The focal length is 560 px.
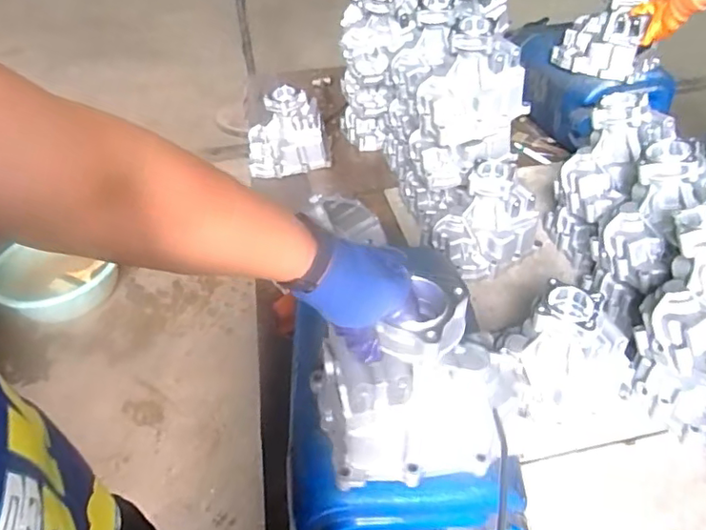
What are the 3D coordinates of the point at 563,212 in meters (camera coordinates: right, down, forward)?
(0.462, -0.118, 1.235)

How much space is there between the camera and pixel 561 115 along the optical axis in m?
1.555

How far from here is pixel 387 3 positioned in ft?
4.530

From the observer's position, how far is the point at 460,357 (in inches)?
24.57

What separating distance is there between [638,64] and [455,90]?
0.562 m

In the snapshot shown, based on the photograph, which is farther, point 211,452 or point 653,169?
point 211,452

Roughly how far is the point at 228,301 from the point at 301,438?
1.138m

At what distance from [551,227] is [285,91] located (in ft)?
2.505

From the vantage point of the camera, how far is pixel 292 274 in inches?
17.54

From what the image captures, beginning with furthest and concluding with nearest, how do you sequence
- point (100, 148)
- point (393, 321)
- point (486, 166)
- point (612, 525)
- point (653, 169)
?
point (486, 166) > point (653, 169) > point (612, 525) > point (393, 321) > point (100, 148)

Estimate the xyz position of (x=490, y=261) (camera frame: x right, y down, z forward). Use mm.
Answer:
(291, -8, 1199)

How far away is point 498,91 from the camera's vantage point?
3.913ft

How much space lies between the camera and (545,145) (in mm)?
1630

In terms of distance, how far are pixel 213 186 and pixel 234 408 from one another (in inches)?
48.81

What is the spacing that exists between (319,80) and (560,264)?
1.126m

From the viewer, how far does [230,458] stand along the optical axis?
4.651ft

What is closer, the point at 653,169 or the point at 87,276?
the point at 653,169

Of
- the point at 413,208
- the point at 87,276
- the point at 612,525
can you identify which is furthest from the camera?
the point at 87,276

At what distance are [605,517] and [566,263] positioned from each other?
0.558m

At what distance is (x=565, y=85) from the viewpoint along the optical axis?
151.8 centimetres

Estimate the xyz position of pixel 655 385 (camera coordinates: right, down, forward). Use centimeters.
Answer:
(48.5, 19.3, 92.2)

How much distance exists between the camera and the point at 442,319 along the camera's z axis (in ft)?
1.812

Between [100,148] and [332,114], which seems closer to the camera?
[100,148]
